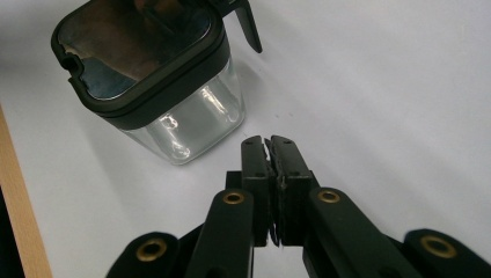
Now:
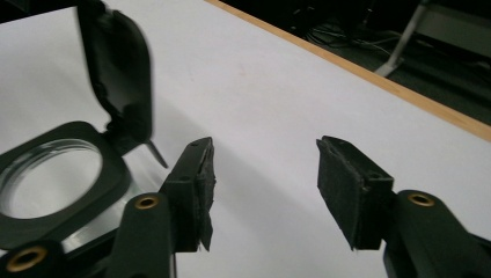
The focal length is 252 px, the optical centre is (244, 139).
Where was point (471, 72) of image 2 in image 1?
out of view
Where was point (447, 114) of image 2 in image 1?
out of view
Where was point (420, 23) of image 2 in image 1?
out of view
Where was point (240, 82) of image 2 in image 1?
out of view
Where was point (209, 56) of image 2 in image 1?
out of view
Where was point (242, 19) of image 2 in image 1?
out of view
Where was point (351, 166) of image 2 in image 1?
on the gripper
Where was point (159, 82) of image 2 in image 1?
out of view
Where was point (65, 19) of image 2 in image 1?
out of view
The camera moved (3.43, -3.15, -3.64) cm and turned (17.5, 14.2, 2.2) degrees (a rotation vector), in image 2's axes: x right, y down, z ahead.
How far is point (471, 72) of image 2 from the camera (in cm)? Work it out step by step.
Match in image 1: out of view, so can't triangulate
Depth by eye ≈ 157.9 cm
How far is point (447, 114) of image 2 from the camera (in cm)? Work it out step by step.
Match in image 1: out of view, so can't triangulate
Depth by eye ≈ 32.6 cm
